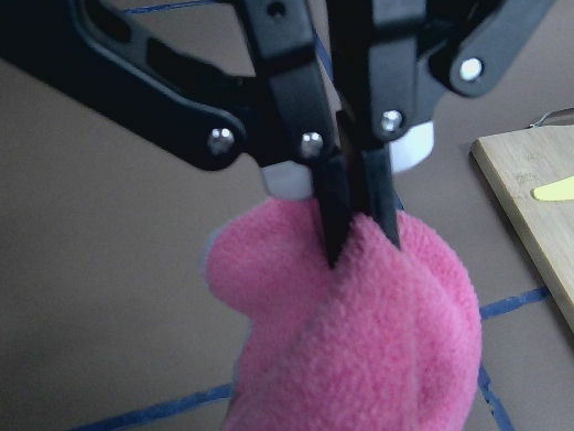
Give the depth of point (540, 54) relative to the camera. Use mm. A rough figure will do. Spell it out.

five hundred forty-seven millimetres

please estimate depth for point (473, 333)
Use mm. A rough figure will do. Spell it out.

one hundred fifty-eight millimetres

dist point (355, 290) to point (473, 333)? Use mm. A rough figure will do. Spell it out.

forty-seven millimetres

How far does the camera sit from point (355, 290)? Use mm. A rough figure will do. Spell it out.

one hundred thirty-nine millimetres

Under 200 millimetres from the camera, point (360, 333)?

yes

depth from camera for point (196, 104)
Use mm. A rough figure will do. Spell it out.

one hundred twenty-two millimetres

